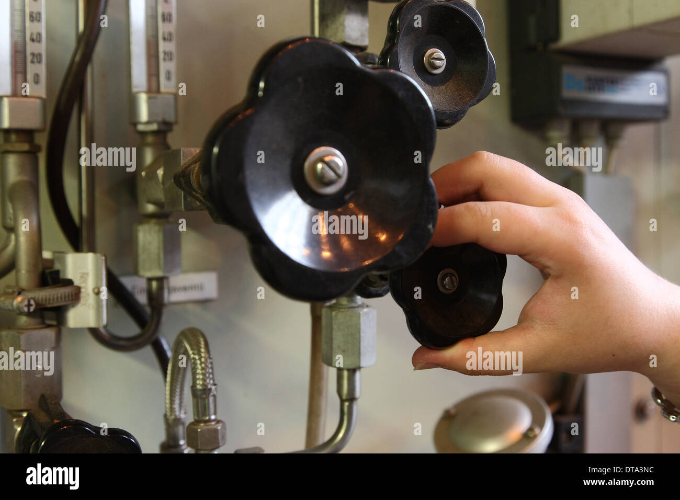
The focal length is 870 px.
1. Find the depth of the braided metal hose at pixel x=200, y=396.
35.0 centimetres.
2. Find the depth of the spot at pixel x=414, y=399.
49.0 centimetres.
3. Find the depth of the metal pipe at pixel x=317, y=384.
41.7 centimetres.
4. Find the depth of the round metal cap.
45.6 centimetres.
5. Find the depth of the spot at pixel x=348, y=67.
26.6 centimetres.
6. Find the depth of the black valve handwheel at pixel x=325, y=170.
26.7 centimetres.
7. How far into the scene is the spot at pixel x=56, y=276, counting from the camera?
35.6 centimetres.
8. Tell me if the spot at pixel x=443, y=326 is nearer to the camera than 10 centimetres. Write 1 for yes and 0 for no.
0
